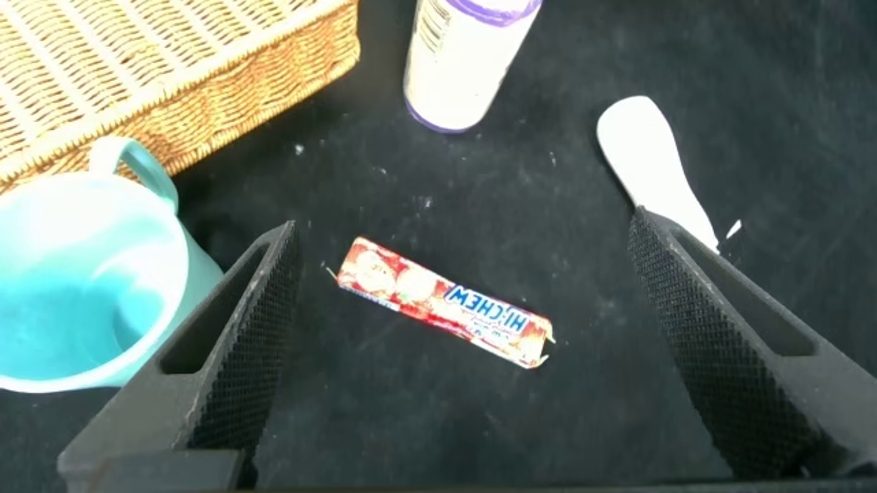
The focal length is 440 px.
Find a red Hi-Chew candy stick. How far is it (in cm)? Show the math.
Pixel: (446, 301)
Opposite edges: (344, 259), (543, 347)
Size in pixels = √((543 − 344)² + (347 − 259)²) = 218 px
Physical size ≈ 12.5 cm
Depth = focal length × physical size / size in pixels = 440 × 12.5 / 218 = 25.2 cm
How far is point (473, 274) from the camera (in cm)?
28.0
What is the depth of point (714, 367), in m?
0.087
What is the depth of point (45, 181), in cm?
16.4
